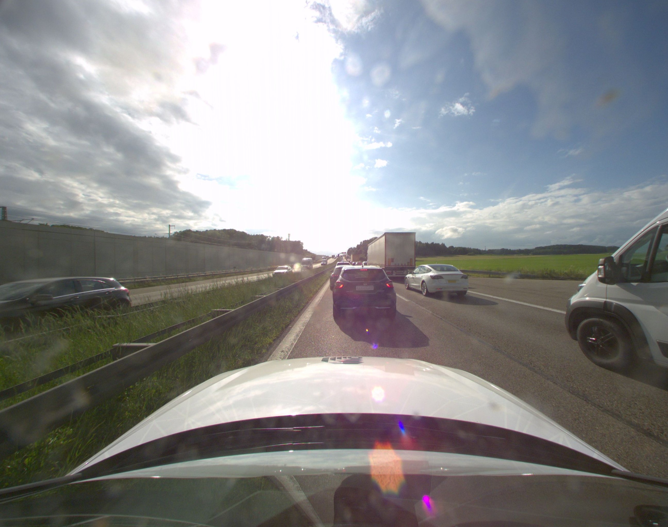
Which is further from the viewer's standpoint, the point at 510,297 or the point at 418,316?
the point at 510,297

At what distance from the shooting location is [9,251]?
18668mm

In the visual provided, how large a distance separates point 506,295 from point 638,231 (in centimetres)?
881

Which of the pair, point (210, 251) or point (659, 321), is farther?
point (210, 251)

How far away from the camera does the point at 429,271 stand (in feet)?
36.6

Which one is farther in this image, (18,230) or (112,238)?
(112,238)

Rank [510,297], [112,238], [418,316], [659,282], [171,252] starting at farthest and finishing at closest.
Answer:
[171,252]
[112,238]
[510,297]
[418,316]
[659,282]

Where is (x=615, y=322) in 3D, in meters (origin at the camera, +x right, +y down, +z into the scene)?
(3.76, 0.81, 3.40)

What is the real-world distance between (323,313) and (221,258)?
5014cm

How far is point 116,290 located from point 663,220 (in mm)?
11410

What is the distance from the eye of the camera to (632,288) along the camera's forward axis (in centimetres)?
317

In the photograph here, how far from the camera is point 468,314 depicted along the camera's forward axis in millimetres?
7256

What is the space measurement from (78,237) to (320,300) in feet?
90.6

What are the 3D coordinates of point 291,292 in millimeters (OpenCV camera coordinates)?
(-1865, 1195, 9881)

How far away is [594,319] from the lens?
3.62 m

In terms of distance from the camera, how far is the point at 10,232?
18.7 metres

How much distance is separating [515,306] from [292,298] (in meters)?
7.41

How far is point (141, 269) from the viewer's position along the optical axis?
31.0 meters

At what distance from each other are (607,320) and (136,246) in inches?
1537

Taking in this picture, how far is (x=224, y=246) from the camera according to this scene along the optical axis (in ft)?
173

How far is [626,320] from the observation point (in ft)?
10.5

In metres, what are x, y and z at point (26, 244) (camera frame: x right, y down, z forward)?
(-24.66, -1.37, 19.77)

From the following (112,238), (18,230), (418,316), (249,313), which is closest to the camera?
(249,313)
